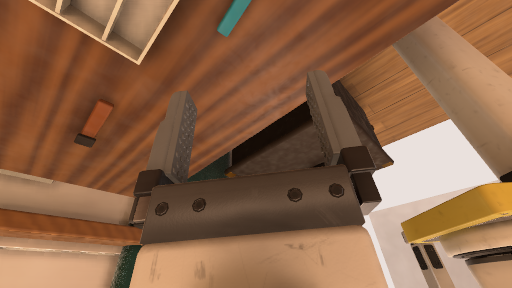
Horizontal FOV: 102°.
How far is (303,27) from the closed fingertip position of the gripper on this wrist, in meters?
0.234

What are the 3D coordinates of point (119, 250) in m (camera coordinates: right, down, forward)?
(-0.566, 0.442, 0.866)

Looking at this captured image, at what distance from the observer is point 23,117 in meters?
0.417

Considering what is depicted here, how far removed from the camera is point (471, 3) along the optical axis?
995 mm

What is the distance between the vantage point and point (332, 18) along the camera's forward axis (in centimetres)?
29.4

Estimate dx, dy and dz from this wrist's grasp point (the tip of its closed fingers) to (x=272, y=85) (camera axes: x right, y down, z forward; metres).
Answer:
(0.035, -0.076, 0.257)

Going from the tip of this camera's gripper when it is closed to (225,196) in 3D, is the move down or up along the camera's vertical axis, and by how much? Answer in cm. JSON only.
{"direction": "down", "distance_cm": 4.9}

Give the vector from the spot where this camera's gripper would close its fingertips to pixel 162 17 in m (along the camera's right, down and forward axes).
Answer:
(-0.116, -0.131, 0.142)

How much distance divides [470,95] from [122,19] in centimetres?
57.8

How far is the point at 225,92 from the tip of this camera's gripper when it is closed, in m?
0.278

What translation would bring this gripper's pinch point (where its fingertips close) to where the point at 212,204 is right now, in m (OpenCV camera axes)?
(-0.010, 0.051, -0.058)

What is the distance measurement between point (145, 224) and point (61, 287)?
1048 mm

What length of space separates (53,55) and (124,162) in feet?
1.046

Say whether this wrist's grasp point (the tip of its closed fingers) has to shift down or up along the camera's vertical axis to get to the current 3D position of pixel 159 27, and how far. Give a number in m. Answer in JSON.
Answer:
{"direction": "up", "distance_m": 0.113}

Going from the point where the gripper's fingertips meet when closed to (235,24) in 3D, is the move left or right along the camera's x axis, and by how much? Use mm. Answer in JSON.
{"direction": "left", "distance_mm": 23}

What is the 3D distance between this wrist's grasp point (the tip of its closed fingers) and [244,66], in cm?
24.3

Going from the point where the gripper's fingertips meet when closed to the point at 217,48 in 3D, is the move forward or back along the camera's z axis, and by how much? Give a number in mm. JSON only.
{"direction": "forward", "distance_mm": 194}

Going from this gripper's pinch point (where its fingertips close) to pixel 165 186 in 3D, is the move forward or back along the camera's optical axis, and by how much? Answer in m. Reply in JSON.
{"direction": "back", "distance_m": 0.051}

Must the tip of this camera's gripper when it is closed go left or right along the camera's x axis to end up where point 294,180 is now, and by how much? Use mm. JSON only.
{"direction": "right", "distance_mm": 17}

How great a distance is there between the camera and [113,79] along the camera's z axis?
35.6cm
